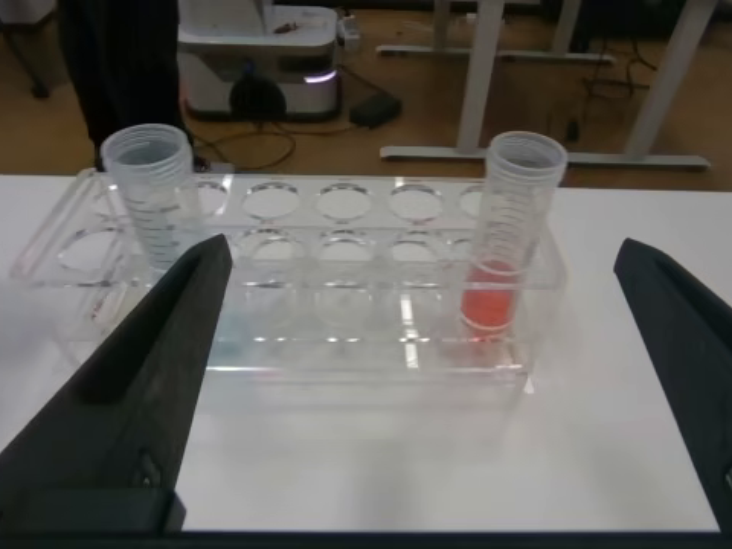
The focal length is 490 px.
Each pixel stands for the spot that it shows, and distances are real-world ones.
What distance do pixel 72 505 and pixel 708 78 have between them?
9.610 feet

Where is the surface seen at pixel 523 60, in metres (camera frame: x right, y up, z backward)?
(0.781, 1.058, -2.389)

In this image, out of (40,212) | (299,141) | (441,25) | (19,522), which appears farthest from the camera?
(441,25)

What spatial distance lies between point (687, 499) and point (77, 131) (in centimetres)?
209.5

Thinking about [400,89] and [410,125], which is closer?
[410,125]

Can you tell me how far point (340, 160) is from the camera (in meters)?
1.70

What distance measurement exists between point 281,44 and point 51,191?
151.1 centimetres

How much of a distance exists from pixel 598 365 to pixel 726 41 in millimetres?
3283

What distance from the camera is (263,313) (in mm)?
285

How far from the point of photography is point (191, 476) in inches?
8.66

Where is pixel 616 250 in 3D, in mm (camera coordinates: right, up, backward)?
(171, 16, -328)

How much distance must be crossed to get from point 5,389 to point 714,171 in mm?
2093

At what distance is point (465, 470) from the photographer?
22.2 centimetres

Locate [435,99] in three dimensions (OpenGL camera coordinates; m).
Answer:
(0.292, 0.730, -2.043)

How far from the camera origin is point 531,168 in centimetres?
19.5

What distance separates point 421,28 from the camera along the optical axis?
8.827 ft

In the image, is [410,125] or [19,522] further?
[410,125]

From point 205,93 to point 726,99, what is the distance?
87.42 inches

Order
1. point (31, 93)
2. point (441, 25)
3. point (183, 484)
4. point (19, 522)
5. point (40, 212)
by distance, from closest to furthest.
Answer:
point (19, 522) < point (183, 484) < point (40, 212) < point (31, 93) < point (441, 25)

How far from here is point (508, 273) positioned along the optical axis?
21.4 centimetres

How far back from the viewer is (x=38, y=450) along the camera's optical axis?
2.97 inches

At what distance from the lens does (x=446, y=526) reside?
20.5 centimetres

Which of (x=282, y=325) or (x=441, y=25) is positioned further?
(x=441, y=25)
